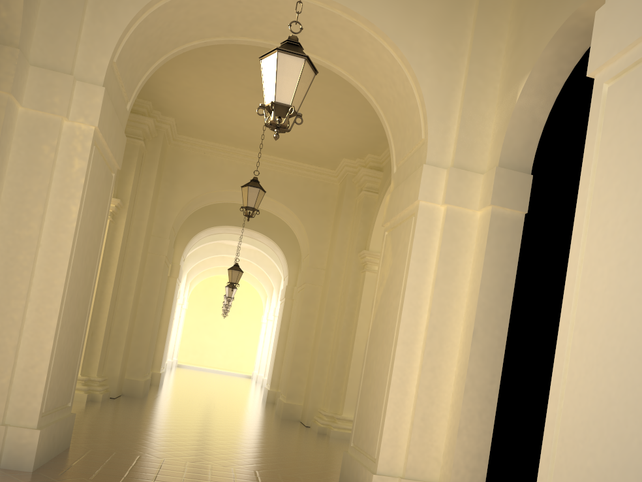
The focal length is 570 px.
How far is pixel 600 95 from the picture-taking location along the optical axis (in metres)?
3.63

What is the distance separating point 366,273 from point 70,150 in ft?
26.4

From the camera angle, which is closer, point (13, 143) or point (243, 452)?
point (13, 143)

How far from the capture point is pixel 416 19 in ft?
23.4

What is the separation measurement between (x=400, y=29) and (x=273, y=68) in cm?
275

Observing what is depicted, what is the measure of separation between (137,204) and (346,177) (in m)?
5.06

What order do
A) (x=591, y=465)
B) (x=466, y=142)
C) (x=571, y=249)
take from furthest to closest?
(x=466, y=142) > (x=571, y=249) > (x=591, y=465)

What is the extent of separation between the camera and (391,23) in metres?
7.06

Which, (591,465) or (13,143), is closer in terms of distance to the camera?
(591,465)

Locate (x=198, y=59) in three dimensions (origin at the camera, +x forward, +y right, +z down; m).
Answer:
(11.00, -2.21, -3.22)

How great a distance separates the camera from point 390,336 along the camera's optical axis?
6.70m

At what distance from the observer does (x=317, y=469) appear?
7967mm

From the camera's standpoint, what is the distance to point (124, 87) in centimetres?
720

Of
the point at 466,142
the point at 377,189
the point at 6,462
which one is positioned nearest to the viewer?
the point at 6,462

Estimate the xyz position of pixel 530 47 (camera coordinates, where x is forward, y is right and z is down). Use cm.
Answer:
(648, 223, -203)

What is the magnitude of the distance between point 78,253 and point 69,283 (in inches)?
14.6

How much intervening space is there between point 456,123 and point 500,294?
6.92 ft

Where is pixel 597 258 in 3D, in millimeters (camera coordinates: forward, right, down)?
(3225, 1552, 98)

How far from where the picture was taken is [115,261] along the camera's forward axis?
12492 mm

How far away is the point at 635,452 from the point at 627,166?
5.02 ft

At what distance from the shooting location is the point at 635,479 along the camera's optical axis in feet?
8.20

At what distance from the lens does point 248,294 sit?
41122 millimetres

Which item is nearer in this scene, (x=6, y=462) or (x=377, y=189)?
(x=6, y=462)
